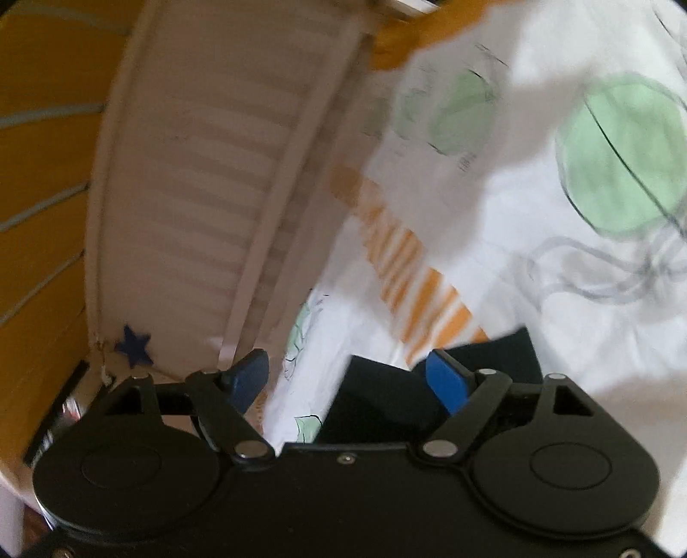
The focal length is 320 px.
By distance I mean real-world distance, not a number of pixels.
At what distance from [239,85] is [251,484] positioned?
1.142 metres

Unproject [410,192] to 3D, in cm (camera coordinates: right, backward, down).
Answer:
(8.3, -40.4, -12.0)

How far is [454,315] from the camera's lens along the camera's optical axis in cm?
23.5

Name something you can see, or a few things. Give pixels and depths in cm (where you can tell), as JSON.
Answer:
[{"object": "dark garment", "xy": [378, 404]}, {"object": "white slatted headboard", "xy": [202, 172], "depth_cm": 101.9}, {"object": "small blue star", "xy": [135, 346], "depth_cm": 133.3}]

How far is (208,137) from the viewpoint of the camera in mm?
962

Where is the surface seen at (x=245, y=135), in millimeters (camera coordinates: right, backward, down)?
(-346, -970, -504)

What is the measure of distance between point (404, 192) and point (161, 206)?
1.033 metres

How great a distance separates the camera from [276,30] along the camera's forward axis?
0.794 m

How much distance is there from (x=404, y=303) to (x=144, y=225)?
46.84 inches

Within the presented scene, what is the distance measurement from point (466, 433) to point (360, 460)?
24mm

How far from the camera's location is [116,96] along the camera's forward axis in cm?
79.3

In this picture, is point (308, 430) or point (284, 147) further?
point (284, 147)

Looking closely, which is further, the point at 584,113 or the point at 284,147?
the point at 284,147

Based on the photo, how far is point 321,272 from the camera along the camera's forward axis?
2.596 feet

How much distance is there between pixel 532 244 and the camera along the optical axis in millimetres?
172

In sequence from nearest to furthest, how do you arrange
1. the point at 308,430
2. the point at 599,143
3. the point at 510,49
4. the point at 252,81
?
the point at 599,143, the point at 510,49, the point at 308,430, the point at 252,81

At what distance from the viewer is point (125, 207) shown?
1.046 meters

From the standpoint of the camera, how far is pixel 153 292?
123.3cm
